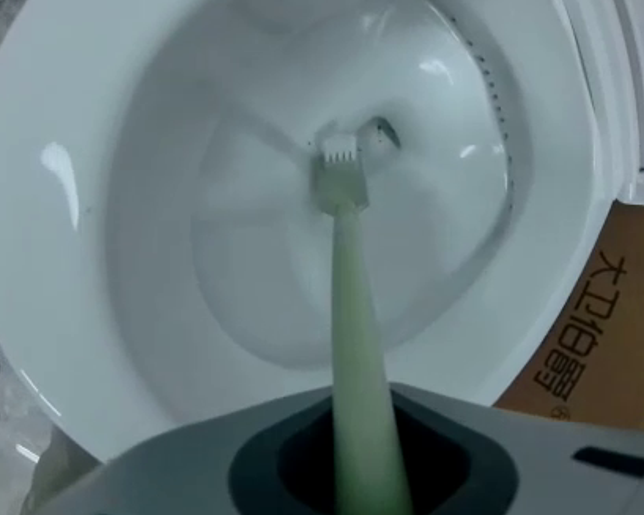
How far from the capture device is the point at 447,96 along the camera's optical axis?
0.22 metres

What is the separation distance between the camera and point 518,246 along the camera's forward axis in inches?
7.44

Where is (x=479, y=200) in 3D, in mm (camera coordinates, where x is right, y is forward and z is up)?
(195, 254, 74)

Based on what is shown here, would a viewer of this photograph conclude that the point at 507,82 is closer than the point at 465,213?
Yes

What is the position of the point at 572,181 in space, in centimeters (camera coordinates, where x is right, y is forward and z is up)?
(24.4, 15.3, 8.1)

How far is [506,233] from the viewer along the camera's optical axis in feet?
0.71

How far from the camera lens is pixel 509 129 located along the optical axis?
0.21 metres

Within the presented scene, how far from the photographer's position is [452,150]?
0.25 m

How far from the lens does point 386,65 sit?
0.682 ft

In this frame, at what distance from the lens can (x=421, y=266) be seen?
26.3 centimetres

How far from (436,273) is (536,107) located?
0.22 meters

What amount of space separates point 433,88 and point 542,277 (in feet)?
0.77

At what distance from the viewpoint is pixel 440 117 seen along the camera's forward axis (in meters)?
0.24

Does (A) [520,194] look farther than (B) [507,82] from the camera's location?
Yes

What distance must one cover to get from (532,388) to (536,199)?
33.7 cm

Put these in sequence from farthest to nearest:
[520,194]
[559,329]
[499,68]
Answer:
[559,329]
[520,194]
[499,68]

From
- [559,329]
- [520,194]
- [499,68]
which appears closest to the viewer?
[499,68]

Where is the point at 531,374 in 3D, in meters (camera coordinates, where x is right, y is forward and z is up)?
(0.367, 0.295, -0.209)

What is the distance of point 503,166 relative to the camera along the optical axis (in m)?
0.24

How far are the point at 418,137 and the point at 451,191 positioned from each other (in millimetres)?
79

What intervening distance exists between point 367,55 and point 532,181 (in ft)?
0.73

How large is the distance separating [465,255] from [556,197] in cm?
12.2
